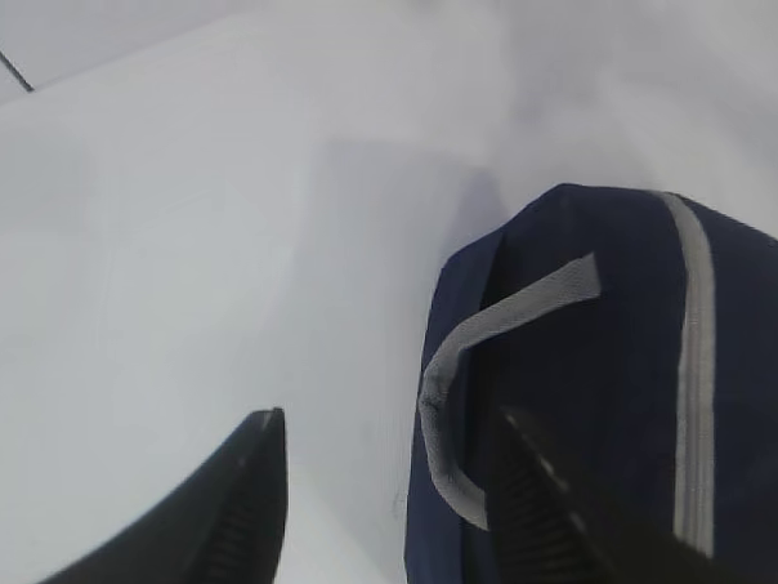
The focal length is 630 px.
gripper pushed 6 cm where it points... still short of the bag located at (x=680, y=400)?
Yep
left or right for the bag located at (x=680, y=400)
Confirmed: right.
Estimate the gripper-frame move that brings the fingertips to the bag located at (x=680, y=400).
You'd move 12.8 cm to the right, 7.1 cm down and 14.0 cm forward.
